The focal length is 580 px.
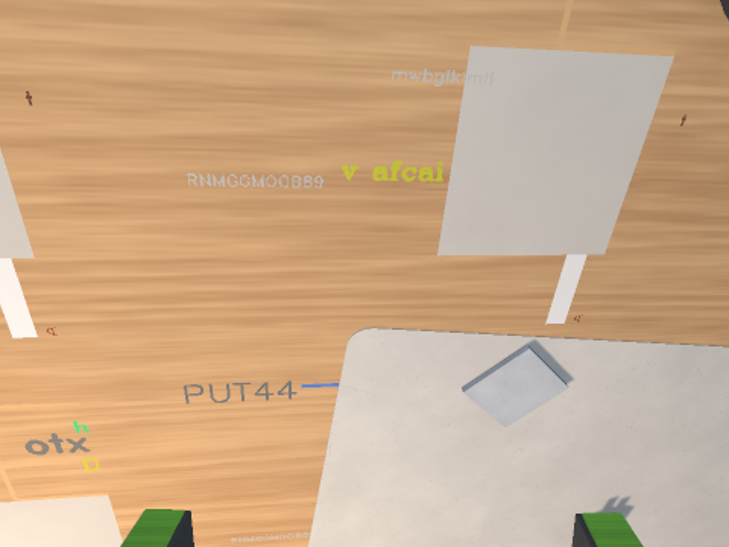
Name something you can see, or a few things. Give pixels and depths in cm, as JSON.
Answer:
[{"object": "tile", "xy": [515, 386], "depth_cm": 42.8}]

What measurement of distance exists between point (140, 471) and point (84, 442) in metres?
0.05

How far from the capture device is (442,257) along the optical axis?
0.36 meters

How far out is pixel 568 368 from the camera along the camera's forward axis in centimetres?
43.1

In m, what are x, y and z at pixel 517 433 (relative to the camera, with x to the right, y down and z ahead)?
(0.126, 0.131, 0.469)

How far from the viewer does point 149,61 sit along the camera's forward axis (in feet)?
0.91

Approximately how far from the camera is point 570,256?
0.37 m

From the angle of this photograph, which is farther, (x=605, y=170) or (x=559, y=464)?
(x=559, y=464)

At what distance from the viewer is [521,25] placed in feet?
0.94

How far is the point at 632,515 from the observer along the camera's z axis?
56.3 cm

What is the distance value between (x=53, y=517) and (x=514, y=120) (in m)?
0.45

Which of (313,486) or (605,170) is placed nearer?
(605,170)

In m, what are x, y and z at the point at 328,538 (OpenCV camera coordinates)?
(-0.032, 0.240, 0.524)

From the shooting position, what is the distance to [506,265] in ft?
1.21

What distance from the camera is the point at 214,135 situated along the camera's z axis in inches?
11.86

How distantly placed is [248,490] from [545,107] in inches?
14.41

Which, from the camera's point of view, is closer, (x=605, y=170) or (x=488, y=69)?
(x=488, y=69)

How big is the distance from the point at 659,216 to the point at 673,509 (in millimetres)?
361
